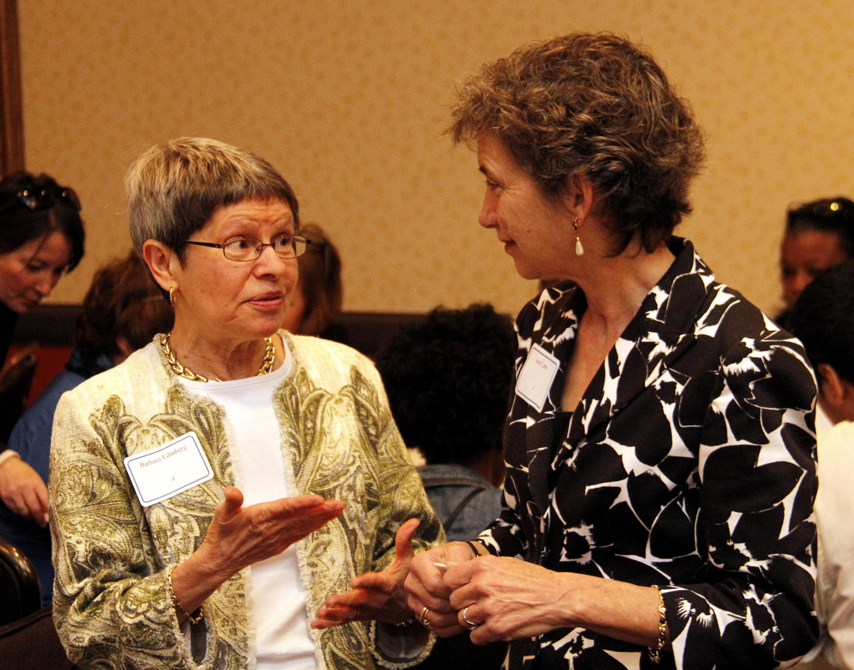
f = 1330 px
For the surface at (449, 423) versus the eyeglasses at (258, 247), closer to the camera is the eyeglasses at (258, 247).
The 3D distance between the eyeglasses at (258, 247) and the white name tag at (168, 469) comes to 0.27 m.
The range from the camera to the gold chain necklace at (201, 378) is 1.54 m.
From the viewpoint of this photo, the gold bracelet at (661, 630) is 1.30 m away.
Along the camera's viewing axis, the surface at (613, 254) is 1.43 m out.
